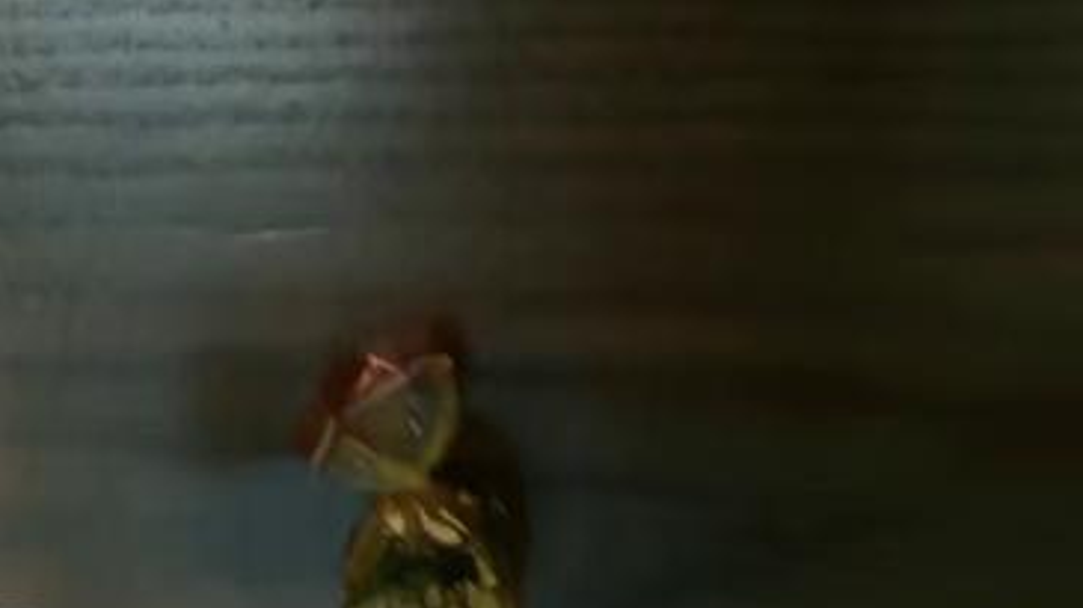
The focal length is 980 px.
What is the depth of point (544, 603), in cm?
12.2
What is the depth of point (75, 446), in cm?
11.6
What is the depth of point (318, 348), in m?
0.112
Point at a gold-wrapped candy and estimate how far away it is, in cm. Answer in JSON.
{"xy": [390, 434], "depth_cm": 10.7}
